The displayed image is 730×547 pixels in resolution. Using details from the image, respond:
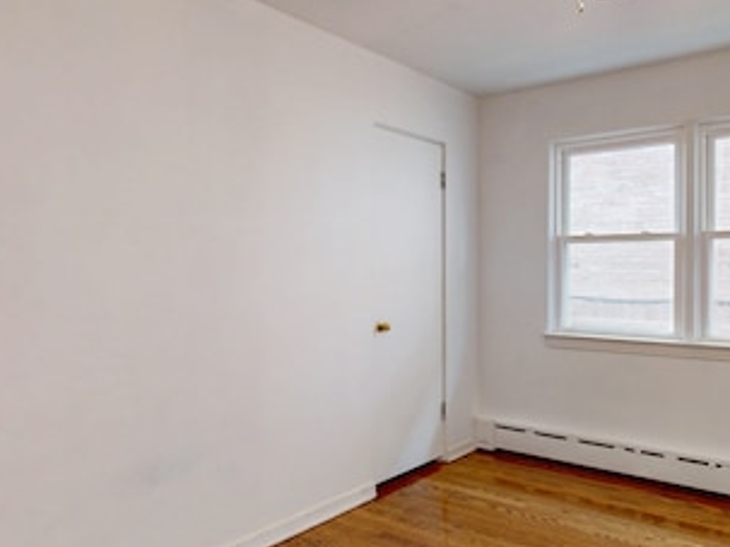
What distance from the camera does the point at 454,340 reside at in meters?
3.98

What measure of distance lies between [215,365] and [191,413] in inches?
8.5

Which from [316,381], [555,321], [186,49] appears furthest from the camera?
[555,321]

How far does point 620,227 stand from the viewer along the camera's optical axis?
347 cm

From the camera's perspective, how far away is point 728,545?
7.85 ft

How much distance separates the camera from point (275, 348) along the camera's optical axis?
2.99 metres

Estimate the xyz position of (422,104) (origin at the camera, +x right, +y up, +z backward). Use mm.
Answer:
(398, 1067, -3701)

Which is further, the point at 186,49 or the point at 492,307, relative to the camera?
the point at 492,307

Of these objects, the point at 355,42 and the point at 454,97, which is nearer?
the point at 355,42

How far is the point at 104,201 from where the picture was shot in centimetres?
247

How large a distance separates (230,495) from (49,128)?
1634 mm

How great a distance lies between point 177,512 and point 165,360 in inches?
24.8

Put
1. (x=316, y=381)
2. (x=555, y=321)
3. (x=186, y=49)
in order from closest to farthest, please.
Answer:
(x=186, y=49) < (x=316, y=381) < (x=555, y=321)

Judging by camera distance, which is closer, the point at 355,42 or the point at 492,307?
the point at 355,42

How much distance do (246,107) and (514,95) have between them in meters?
1.90

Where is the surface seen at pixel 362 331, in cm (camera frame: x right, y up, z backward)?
(3, -33, -339)

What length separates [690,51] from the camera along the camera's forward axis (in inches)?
116

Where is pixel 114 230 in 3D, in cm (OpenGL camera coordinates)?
(-89, 16, -250)

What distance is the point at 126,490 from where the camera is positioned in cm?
252

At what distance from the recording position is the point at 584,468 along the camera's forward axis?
3.51 m

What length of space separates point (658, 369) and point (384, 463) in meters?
1.73

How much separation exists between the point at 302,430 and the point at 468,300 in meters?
1.55

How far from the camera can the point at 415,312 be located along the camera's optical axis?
373cm
